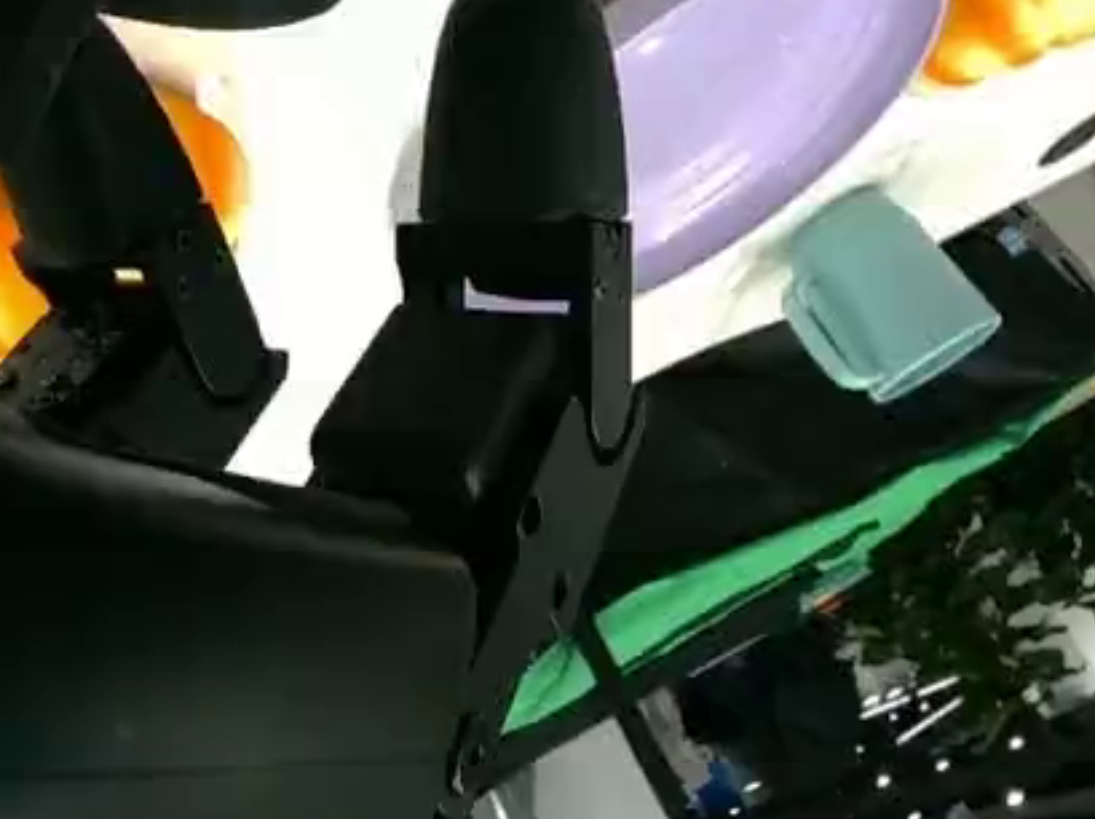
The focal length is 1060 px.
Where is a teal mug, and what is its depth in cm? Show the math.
Location: (879, 306)
Edges: (812, 353), (936, 246)
Size in pixels = √((936 - 812)² + (353 - 246)²) = 164 px
Physical size ≈ 8.3 cm
Distance from the camera = focal length · physical size / size in pixels = 1060 · 8.3 / 164 = 53.6 cm
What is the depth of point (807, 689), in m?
3.219
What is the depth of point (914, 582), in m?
4.149
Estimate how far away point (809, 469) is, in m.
1.012
